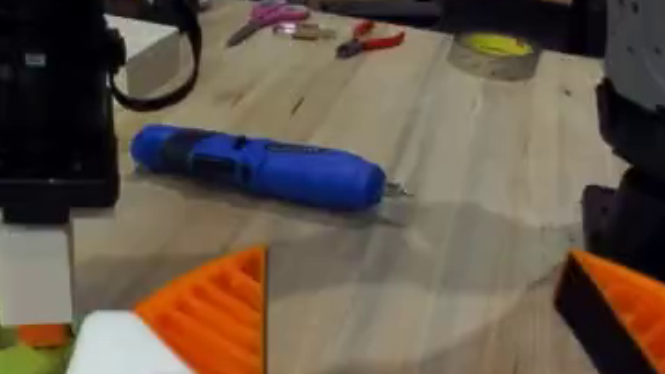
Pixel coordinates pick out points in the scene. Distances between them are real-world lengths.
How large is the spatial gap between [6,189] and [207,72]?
0.519 m

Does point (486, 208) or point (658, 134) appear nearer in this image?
point (658, 134)

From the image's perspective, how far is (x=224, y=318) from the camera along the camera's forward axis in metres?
0.159

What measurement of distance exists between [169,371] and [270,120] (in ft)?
1.784

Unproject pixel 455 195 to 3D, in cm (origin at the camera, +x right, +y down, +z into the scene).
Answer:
(10.2, 0.8, 57.8)

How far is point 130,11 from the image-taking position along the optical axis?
0.766m

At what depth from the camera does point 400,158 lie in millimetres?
623

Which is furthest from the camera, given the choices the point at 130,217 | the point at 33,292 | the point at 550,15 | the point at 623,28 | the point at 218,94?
the point at 550,15

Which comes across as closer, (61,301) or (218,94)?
(61,301)

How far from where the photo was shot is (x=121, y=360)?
5.20 inches

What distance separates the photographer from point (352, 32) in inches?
36.34

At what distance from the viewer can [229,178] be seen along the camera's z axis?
1.718 ft

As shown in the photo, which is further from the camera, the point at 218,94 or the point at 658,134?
the point at 218,94

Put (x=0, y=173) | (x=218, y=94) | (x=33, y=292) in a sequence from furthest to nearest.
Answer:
(x=218, y=94) > (x=33, y=292) > (x=0, y=173)

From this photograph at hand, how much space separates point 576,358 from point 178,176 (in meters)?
0.324

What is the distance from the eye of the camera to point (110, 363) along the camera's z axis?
5.13 inches

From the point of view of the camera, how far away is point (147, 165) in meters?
0.538

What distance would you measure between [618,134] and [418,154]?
20.8 cm

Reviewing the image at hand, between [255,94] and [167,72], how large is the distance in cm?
9.8

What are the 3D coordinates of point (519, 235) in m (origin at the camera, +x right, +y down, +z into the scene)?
(0.143, 0.038, 0.536)

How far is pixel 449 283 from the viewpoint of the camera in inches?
18.49

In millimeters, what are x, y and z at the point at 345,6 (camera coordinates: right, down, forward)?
(19, -310, 1180)
